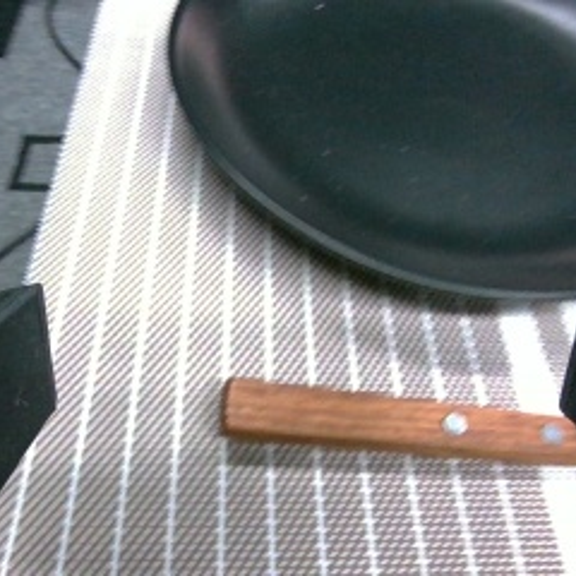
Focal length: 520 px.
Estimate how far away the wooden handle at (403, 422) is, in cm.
13.7
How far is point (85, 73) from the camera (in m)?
0.214
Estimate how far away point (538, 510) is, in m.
0.139
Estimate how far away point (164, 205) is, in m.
0.182
